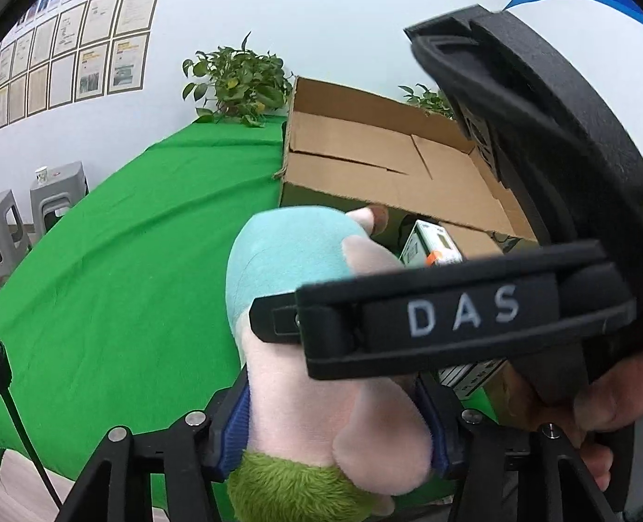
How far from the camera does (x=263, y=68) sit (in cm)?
97.4

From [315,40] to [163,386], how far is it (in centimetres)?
148.0

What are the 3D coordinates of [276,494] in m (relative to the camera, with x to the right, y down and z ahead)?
(-0.017, 0.082, 0.076)

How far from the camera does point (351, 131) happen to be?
0.550 m

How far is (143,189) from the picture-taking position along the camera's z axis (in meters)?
0.400

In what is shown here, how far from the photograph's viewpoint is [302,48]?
110.9 centimetres

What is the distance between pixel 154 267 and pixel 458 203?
49.9cm

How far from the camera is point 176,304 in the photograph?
0.233m

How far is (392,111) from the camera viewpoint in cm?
56.4

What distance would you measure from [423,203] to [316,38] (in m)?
1.180

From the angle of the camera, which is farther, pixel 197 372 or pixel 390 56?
pixel 390 56

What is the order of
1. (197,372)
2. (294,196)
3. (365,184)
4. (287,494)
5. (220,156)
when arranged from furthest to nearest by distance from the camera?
(220,156) > (365,184) > (294,196) > (197,372) > (287,494)

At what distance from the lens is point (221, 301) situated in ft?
0.814

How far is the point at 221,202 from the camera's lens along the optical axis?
1.294ft

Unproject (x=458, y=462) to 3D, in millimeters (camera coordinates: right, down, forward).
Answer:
(37, 54, 57)

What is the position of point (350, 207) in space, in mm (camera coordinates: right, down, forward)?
(33, -60, 320)

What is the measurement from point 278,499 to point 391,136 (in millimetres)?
646

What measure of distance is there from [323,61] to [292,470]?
1508 millimetres

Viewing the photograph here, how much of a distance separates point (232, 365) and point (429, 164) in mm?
532

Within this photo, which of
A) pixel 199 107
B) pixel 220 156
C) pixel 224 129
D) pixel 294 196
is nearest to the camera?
pixel 294 196

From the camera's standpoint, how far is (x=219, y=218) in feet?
1.174

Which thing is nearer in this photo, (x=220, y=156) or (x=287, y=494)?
(x=287, y=494)
